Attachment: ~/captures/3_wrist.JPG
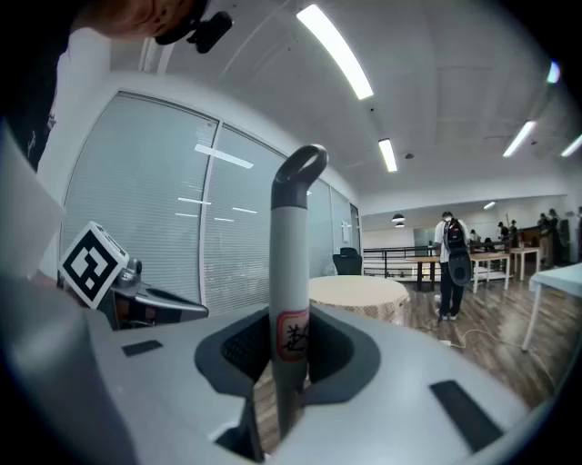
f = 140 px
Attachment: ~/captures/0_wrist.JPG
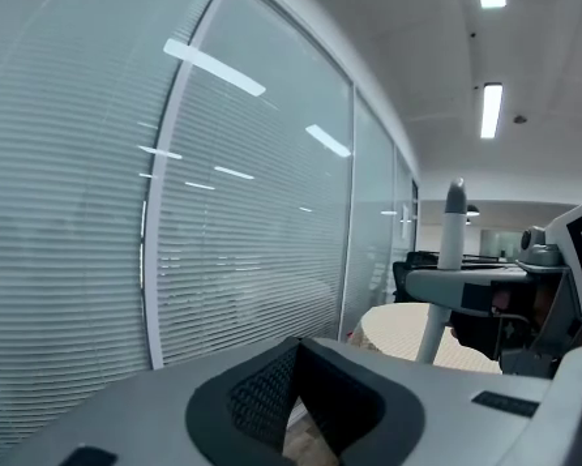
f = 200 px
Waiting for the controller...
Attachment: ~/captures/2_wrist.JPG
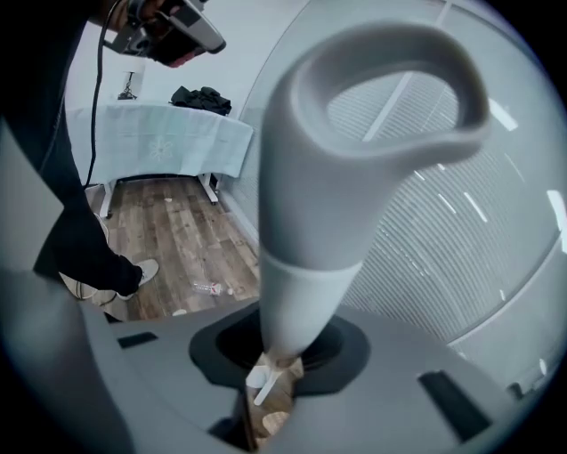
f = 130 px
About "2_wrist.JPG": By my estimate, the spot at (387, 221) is 1.7 feet from the camera.
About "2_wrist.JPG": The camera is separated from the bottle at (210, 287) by 2.3 feet.
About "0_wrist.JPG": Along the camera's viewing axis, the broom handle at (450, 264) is 0.5 feet out.
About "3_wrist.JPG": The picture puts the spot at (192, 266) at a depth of 2.9 feet.
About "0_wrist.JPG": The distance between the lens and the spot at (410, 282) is 0.5 feet.
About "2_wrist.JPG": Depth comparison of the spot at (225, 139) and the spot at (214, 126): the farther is the spot at (225, 139).
